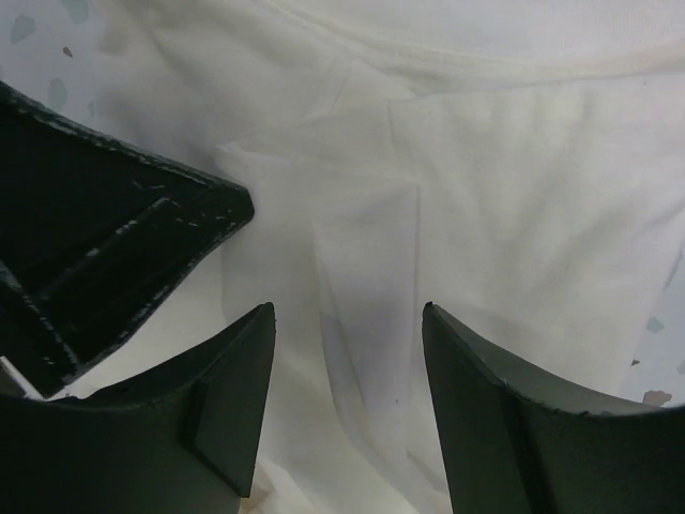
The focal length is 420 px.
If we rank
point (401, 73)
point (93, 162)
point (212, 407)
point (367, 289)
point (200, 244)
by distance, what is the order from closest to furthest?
point (212, 407), point (93, 162), point (200, 244), point (401, 73), point (367, 289)

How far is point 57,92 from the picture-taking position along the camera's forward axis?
7.46 inches

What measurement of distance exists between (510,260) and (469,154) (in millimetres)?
46

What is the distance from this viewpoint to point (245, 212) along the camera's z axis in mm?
155

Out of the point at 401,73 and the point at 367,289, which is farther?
the point at 367,289

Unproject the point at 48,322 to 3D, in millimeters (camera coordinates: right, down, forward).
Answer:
(-76, 15, 104)

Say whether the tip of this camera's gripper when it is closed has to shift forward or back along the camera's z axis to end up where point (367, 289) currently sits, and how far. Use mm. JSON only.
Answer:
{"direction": "forward", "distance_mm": 35}

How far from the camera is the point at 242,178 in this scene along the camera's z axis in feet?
0.60

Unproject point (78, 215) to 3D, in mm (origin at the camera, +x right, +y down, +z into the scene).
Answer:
(-71, -12, 108)

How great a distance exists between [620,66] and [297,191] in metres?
0.13

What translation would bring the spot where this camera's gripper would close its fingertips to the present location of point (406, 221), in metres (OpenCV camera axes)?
(0.024, -0.036, 0.026)

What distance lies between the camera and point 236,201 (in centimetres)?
15.1

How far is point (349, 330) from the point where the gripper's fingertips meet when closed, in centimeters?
4.3

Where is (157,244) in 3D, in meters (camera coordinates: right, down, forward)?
(-0.059, -0.006, 0.127)

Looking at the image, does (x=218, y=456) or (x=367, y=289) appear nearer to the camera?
(x=218, y=456)

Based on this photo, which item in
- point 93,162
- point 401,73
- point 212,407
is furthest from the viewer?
point 401,73

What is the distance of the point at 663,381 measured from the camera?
17.2cm

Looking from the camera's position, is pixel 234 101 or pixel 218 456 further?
pixel 234 101

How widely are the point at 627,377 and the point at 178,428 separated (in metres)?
0.18

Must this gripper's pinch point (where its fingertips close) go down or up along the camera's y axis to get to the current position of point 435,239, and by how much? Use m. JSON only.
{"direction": "up", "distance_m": 0.028}

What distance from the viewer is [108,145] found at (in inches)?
4.29

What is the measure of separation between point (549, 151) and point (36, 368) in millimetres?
178

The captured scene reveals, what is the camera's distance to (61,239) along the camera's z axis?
0.11m

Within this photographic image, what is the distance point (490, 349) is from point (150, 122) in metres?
0.17

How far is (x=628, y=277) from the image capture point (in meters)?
0.17

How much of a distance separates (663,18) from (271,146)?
0.491 feet

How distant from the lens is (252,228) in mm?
188
